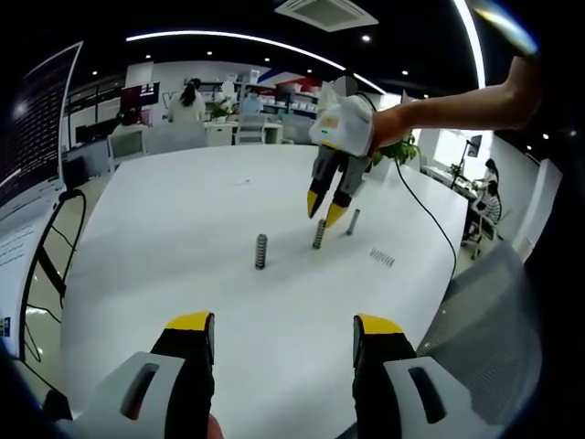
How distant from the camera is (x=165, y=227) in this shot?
0.337 meters

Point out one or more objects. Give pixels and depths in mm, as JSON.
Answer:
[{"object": "loose spring", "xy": [381, 259], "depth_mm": 350}]

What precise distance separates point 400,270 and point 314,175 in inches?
9.75

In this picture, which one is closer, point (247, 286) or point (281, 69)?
point (247, 286)

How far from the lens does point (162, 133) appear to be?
3.015 feet

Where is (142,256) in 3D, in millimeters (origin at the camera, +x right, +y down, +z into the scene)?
(-251, 48, 261)

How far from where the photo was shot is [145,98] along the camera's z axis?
176.7cm

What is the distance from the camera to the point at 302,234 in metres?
0.385

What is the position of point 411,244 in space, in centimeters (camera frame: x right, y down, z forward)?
(31.0, 4.1, 41.2)

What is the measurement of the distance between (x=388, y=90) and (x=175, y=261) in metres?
6.947

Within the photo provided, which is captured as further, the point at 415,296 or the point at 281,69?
the point at 281,69

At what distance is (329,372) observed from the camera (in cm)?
16.8

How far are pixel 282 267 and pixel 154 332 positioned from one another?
0.213m

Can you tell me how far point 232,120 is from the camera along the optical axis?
121.64 inches

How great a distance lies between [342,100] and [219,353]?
32.0 cm

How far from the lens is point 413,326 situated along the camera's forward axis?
220mm

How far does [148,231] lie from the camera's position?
31.5 cm

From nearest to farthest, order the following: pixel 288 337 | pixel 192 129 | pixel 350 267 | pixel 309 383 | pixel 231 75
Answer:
pixel 309 383
pixel 288 337
pixel 350 267
pixel 192 129
pixel 231 75
